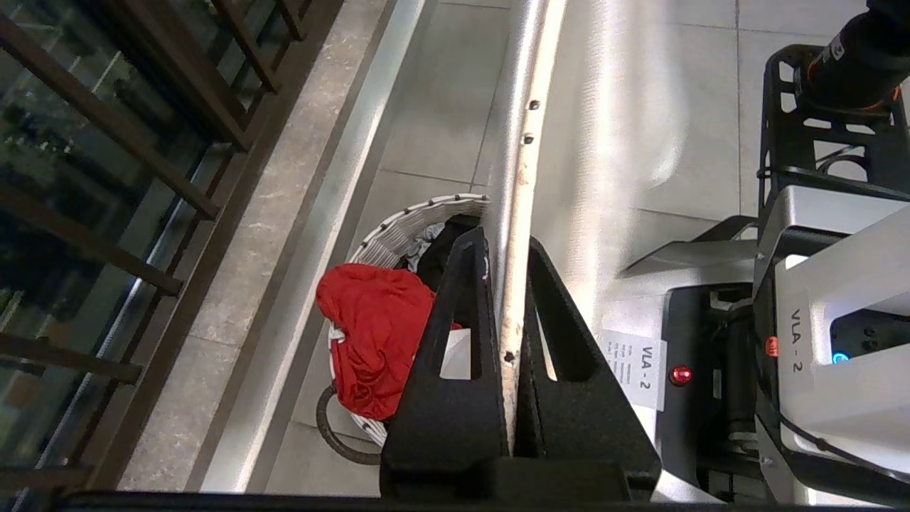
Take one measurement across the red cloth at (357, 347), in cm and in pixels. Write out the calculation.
True span ≈ 18.7 cm
Edges: (339, 401), (384, 268)
Apparent span = sqrt((384 - 339)^2 + (401 - 268)^2) = 140 px
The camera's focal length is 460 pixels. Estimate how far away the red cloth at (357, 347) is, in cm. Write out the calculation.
Distance = focal length * true span / apparent span = 460 * 18.7 / 140 = 61.4 cm
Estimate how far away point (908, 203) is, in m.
0.516
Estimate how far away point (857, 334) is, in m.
0.481
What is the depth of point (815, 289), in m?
0.443
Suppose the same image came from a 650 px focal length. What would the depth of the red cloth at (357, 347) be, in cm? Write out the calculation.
Distance = focal length * true span / apparent span = 650 * 18.7 / 140 = 86.8 cm
